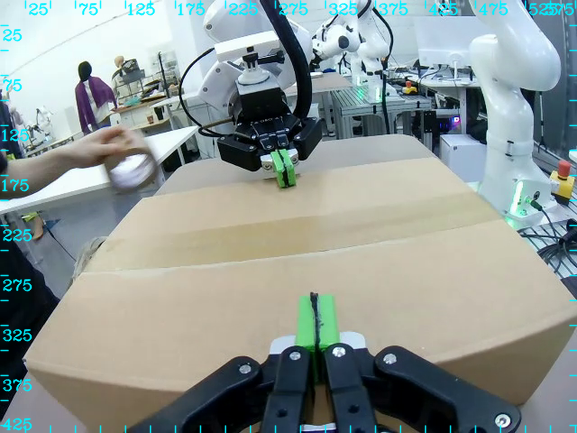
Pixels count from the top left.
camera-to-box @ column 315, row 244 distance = 230 millimetres
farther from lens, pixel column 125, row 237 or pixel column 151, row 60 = pixel column 151, row 60
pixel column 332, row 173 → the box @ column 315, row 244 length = 130 millimetres
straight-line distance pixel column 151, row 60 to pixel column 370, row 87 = 3671 millimetres
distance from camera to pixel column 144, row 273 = 228 millimetres
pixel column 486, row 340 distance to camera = 131 millimetres
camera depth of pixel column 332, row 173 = 338 millimetres
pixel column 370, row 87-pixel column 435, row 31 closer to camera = pixel column 435, row 31
